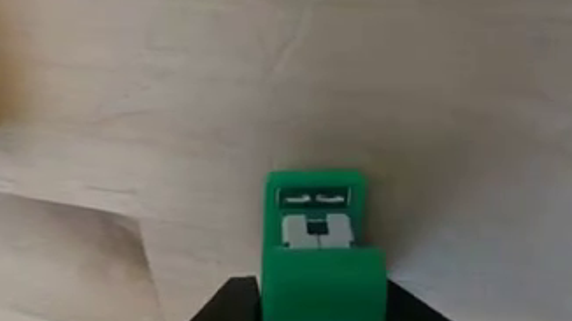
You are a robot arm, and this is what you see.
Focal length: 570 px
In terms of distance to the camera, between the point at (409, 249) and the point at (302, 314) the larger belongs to the point at (409, 249).
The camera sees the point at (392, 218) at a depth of 10cm.
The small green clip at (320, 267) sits 8cm from the camera.
